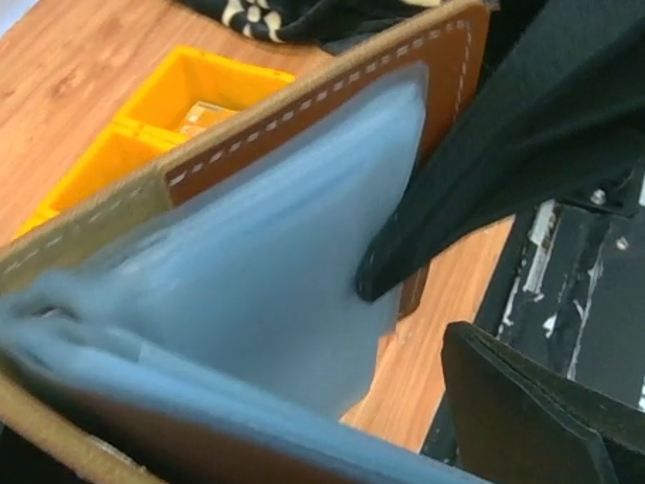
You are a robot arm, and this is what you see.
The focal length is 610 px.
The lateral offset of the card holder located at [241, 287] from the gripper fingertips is 5mm left.
